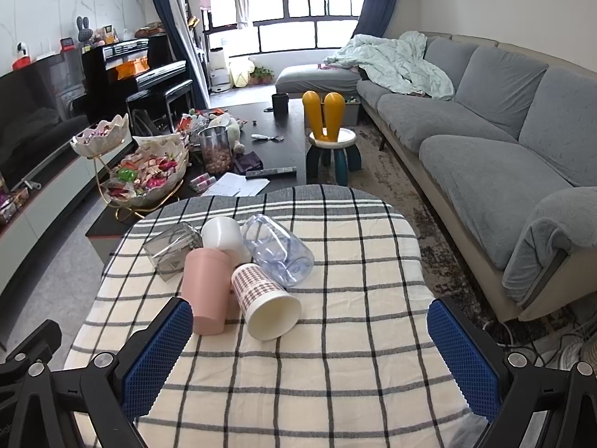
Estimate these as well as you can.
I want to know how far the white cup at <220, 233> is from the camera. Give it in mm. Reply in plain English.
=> Looking through the camera, the white cup at <220, 233> is about 419 mm away.
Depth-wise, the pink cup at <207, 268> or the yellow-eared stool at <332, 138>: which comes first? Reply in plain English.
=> Of the two, the pink cup at <207, 268> and the yellow-eared stool at <332, 138>, the one nearest the camera is the pink cup.
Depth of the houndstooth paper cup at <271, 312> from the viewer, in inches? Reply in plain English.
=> The houndstooth paper cup at <271, 312> appears at a camera distance of 12.6 in.
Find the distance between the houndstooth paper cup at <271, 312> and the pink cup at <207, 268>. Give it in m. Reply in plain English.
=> As the crow flies, the houndstooth paper cup at <271, 312> to the pink cup at <207, 268> is 0.109 m.
